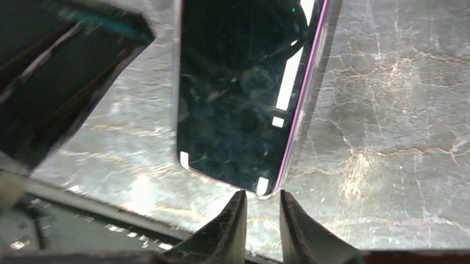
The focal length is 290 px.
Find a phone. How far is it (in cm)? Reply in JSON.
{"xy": [253, 40], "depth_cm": 14.2}
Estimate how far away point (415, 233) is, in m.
0.184
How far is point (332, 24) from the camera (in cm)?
14.6
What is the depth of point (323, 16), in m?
0.133
